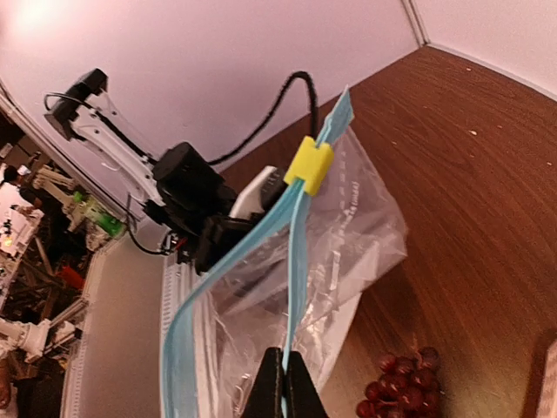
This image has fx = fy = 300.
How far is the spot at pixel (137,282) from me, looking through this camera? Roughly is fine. about 649mm
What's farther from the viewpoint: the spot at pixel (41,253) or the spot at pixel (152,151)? the spot at pixel (41,253)
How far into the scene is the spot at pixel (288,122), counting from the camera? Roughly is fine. about 752mm
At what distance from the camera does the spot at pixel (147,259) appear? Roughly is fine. about 690mm
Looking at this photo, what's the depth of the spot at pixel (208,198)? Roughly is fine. about 321mm
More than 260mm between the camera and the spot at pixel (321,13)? yes
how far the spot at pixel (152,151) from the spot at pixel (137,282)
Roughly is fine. about 339mm
